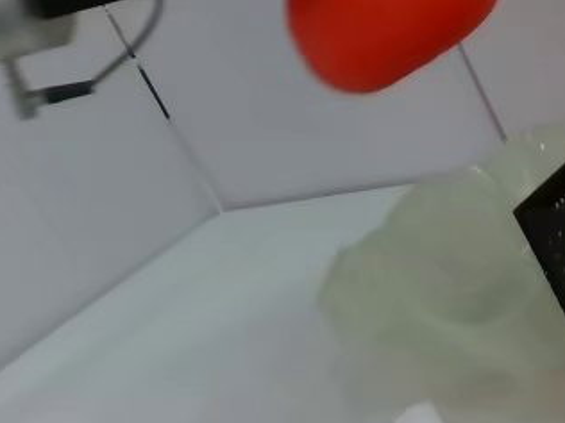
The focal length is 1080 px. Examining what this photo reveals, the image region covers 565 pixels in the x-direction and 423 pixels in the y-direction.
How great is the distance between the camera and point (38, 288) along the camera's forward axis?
3.369 ft

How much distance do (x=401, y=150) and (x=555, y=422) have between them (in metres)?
0.433

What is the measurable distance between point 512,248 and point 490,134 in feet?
0.696

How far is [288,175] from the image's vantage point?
1005 mm

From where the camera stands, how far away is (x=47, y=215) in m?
1.034

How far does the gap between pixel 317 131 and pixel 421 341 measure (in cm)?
39.9

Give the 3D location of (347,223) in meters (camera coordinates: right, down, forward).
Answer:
(0.052, 0.010, 0.872)

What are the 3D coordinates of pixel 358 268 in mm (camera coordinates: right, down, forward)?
(42, 32, 610)

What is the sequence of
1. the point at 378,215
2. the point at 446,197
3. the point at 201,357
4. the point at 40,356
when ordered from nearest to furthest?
1. the point at 446,197
2. the point at 201,357
3. the point at 378,215
4. the point at 40,356

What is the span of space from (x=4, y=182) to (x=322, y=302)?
517 millimetres

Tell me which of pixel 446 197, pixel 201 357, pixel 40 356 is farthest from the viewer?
pixel 40 356

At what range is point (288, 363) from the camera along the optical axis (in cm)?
66.8

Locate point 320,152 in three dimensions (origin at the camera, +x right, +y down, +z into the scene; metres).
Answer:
(0.033, -0.052, 0.950)

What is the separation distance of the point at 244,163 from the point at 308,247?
0.668 feet

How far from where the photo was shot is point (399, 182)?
0.898m

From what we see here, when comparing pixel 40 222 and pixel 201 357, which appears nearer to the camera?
pixel 201 357

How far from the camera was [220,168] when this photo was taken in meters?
1.084

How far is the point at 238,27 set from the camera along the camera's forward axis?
3.070 feet

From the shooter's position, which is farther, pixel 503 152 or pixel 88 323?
pixel 88 323

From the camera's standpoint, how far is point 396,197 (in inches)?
34.38

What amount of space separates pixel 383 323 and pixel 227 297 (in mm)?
290

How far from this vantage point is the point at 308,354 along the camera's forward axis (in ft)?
2.188

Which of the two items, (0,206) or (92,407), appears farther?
(0,206)
